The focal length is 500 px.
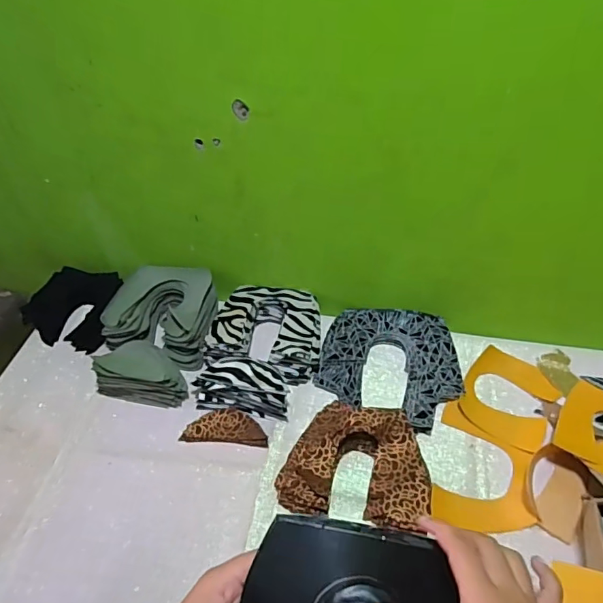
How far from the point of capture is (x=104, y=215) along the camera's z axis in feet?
2.518

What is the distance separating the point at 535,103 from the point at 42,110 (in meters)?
0.591

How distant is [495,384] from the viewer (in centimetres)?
69.1

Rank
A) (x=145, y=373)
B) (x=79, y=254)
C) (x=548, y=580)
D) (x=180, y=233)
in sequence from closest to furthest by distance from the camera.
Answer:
(x=548, y=580) → (x=145, y=373) → (x=180, y=233) → (x=79, y=254)

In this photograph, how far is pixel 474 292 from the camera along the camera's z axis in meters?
0.709

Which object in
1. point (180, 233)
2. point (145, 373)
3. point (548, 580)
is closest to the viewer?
point (548, 580)

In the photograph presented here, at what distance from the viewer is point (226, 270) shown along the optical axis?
779 mm

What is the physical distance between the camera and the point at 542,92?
1.631ft

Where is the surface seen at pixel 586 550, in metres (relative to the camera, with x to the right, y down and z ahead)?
(0.313, 0.274, 0.545)

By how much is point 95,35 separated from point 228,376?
429 millimetres

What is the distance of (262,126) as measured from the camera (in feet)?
1.945

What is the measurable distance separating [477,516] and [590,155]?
16.66 inches

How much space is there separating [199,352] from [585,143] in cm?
55.1

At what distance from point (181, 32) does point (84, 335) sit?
0.477 m

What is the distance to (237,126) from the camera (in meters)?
0.597

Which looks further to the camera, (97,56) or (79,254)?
(79,254)

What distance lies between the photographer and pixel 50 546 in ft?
1.925

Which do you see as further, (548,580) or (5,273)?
(5,273)

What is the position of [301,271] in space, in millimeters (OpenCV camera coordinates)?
(-1, -46, 755)

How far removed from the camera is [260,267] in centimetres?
76.8

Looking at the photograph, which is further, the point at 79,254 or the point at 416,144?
the point at 79,254

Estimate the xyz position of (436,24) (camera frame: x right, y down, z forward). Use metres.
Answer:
(0.131, -0.269, 0.482)

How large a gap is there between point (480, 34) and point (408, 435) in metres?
0.447
